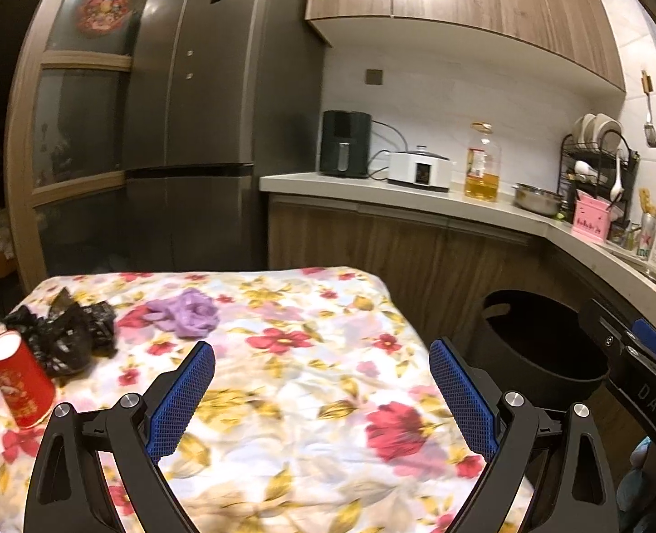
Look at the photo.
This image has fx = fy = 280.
- how much deeper in the frame is the point at (327, 168) than the point at (367, 492)
- 97.5 cm
- how much deeper in the frame is the point at (287, 218) than the point at (362, 434)
- 73.8 cm
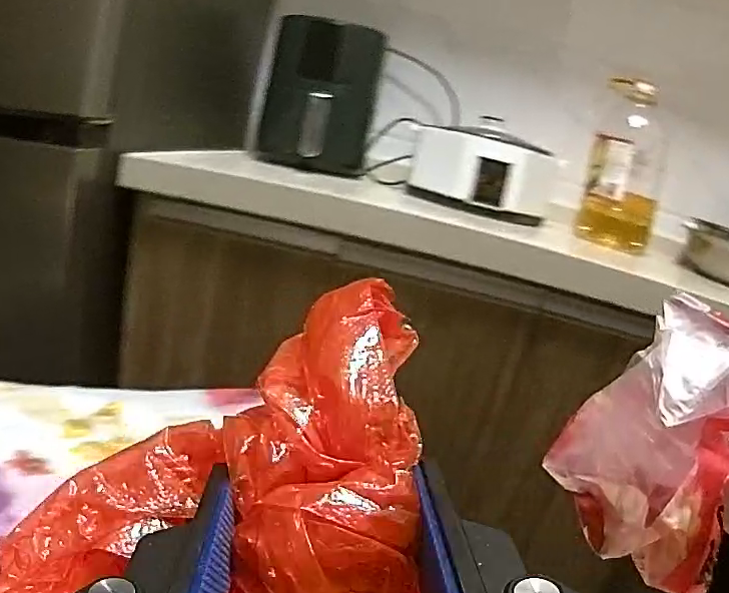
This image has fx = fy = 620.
- how much deeper in the frame is the point at (418, 158) than the point at (286, 287)
- 22.9 cm
- how much deeper in the frame is the point at (611, 535) than the point at (87, 538)
- 5.9 cm
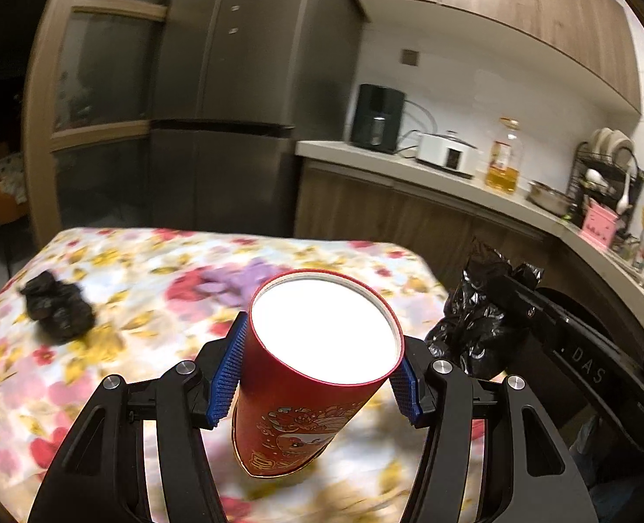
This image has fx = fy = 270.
- how much deeper in the frame is the point at (239, 211) than the point at (505, 305)
- 77.7 cm
